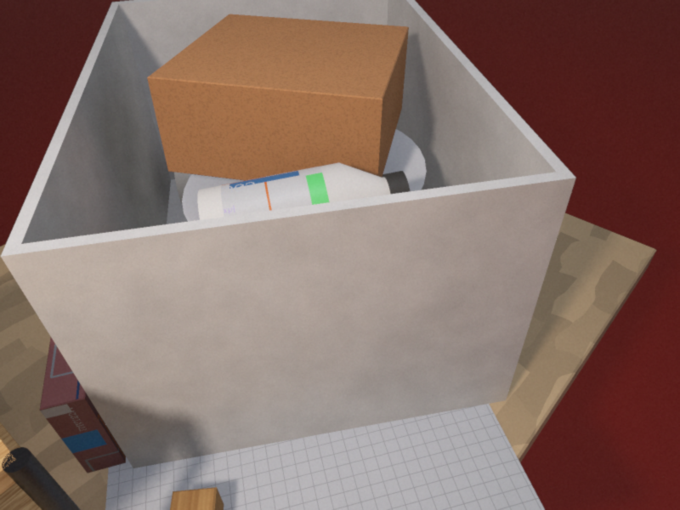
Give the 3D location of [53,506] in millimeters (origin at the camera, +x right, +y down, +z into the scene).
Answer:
(-135, 119, 252)

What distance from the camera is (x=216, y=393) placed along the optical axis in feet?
1.20

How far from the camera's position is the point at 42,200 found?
29.8 cm

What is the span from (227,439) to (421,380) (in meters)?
0.15

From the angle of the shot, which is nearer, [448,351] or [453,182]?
[448,351]

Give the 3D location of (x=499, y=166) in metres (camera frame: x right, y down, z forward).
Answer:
(0.111, -0.062, 0.370)

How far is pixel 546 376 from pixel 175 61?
0.40m

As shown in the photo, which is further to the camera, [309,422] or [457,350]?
[309,422]

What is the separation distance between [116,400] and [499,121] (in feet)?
1.03

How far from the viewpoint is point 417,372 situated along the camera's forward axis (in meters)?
0.39

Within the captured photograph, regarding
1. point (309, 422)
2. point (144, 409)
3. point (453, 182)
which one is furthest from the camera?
point (453, 182)

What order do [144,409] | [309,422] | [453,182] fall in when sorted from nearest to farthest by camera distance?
[144,409] → [309,422] → [453,182]

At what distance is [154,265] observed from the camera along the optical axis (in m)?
0.28

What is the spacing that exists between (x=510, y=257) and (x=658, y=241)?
1.38 metres

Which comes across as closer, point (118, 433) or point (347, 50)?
point (118, 433)

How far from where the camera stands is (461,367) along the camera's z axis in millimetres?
396

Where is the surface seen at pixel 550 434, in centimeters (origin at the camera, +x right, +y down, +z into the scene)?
(41.9, 35.8, 106.1)

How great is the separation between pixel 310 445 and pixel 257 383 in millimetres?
87

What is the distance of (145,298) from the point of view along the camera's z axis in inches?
11.62

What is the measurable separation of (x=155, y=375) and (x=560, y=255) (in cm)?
42.8

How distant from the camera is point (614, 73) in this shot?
2.27 metres

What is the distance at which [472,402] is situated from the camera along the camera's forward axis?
1.420 ft

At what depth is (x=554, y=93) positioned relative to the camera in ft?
7.04
